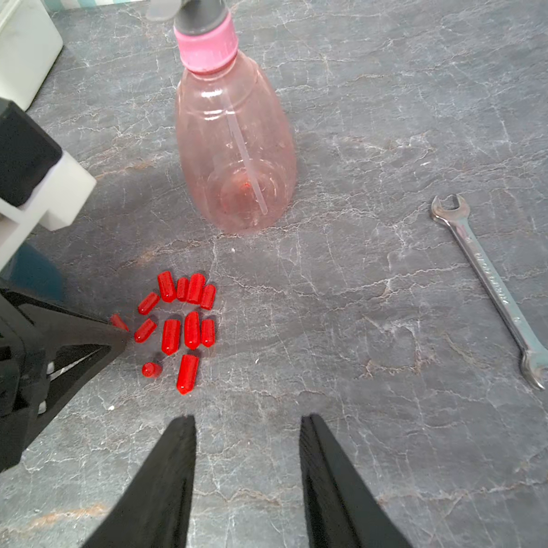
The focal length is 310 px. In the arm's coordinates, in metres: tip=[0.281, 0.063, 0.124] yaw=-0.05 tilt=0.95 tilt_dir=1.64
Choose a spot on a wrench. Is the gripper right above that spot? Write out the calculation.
Wrench: pixel (537, 360)
Going straight down, the gripper lands at: (276, 437)
Offset right in the picture ≈ 0.160 m
Offset up in the picture ≈ 0.040 m
Picture right, in the arm's axes = (cos(yaw), sin(yaw)) = (cos(-0.05), sin(-0.05)) = (0.999, -0.050)
Picture up, in the arm's axes = (-sin(yaw), cos(yaw)) = (0.050, 0.999)
Move = offset right × picture right + offset up × picture up = 0.160 × (0.999, -0.050) + 0.040 × (0.050, 0.999) = (0.162, 0.032) m
Target = tip + move = (0.281, 0.063) + (0.162, 0.032) = (0.443, 0.095) m
Length of the move = √(0.162² + 0.032²) = 0.165 m
Lined up (within 0.02 m)? 0.165 ≥ 0.02, so no
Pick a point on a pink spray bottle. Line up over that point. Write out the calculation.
Pink spray bottle: pixel (233, 126)
Going straight down, the gripper lands at: (276, 437)
Offset right in the picture ≈ -0.014 m
Offset up in the picture ≈ 0.153 m
Picture right, in the arm's axes = (cos(yaw), sin(yaw)) = (cos(-0.05), sin(-0.05)) = (0.999, -0.050)
Picture up, in the arm's axes = (-sin(yaw), cos(yaw)) = (0.050, 0.999)
Move = offset right × picture right + offset up × picture up = -0.014 × (0.999, -0.050) + 0.153 × (0.050, 0.999) = (-0.006, 0.154) m
Target = tip + move = (0.281, 0.063) + (-0.006, 0.154) = (0.275, 0.217) m
Length of the move = √((-0.006)² + 0.154²) = 0.154 m
Lined up before the move (within 0.02 m)? 0.154 ≥ 0.02, so no
